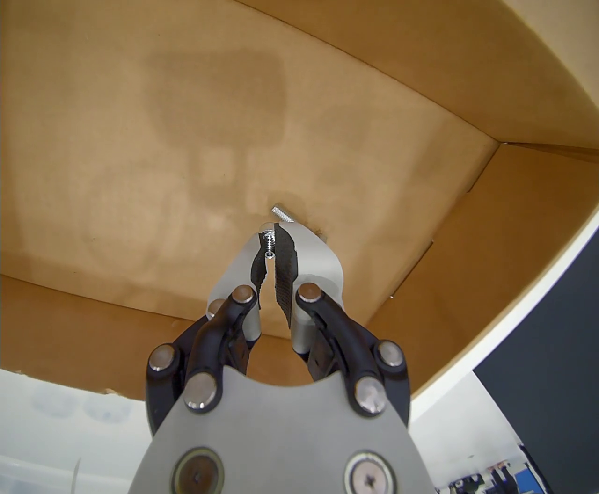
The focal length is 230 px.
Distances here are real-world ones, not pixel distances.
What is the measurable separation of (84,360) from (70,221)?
8.6 cm

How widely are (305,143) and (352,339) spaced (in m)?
0.10

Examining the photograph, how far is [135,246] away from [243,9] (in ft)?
0.47

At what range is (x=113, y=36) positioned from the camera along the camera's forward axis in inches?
3.66

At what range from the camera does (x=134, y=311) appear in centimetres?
17.4

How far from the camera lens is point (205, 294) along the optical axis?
0.17 metres

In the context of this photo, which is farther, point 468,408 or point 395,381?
point 468,408

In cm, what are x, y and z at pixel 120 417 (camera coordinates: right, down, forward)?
(-20.1, 21.7, 26.1)

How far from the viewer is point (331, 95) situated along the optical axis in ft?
0.36

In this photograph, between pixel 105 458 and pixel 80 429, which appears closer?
pixel 80 429

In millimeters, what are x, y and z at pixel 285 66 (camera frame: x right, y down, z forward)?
(0, -83, 104)

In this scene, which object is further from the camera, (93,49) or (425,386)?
(425,386)

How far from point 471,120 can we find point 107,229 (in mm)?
224

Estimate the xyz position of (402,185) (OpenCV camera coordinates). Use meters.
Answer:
(0.072, -0.034, 0.135)

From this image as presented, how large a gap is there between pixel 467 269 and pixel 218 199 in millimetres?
154

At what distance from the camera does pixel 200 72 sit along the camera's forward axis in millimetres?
103

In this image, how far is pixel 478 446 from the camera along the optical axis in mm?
2856

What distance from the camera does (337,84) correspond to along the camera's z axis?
108mm

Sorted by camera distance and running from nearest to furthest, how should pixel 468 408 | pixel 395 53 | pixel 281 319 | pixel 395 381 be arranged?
pixel 395 381 < pixel 395 53 < pixel 281 319 < pixel 468 408

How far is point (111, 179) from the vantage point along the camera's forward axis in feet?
0.41

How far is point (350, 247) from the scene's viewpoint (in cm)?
15.6

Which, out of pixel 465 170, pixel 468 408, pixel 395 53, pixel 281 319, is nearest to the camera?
pixel 395 53

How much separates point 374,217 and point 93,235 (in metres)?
0.18
